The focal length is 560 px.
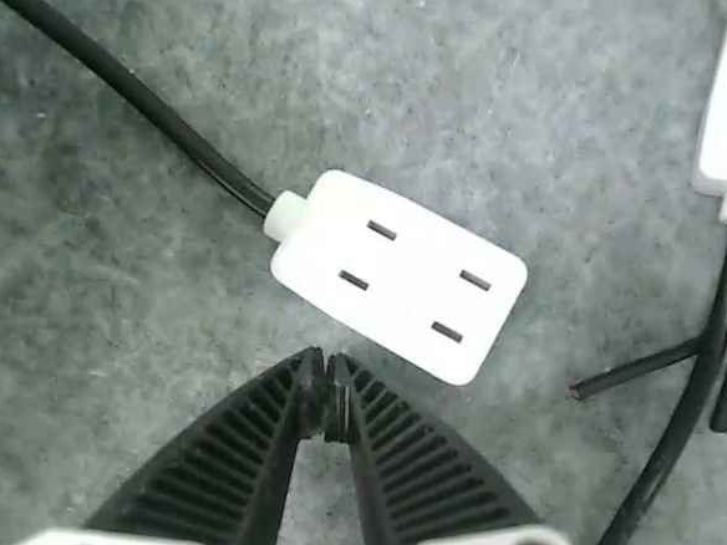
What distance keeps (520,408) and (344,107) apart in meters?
0.09

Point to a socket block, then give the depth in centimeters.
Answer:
(401, 278), 12.9 centimeters

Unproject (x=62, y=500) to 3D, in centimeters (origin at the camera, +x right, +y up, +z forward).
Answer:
(-7.0, -5.3, 13.0)

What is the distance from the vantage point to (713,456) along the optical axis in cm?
15.0

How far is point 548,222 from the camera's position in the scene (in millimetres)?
147

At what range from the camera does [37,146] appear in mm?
132

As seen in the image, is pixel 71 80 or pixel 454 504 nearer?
pixel 454 504

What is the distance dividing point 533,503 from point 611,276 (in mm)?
61

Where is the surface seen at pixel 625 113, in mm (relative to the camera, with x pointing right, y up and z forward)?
(69, 42, 151)

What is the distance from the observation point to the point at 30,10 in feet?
0.43

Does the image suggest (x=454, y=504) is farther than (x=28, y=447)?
No

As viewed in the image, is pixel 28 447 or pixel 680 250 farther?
pixel 680 250

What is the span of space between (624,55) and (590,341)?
0.08 meters

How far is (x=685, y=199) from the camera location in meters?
0.15

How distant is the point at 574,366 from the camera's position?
0.479 ft

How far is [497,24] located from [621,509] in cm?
12.8

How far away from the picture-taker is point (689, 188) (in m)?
0.15

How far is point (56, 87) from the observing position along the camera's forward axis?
0.13 meters
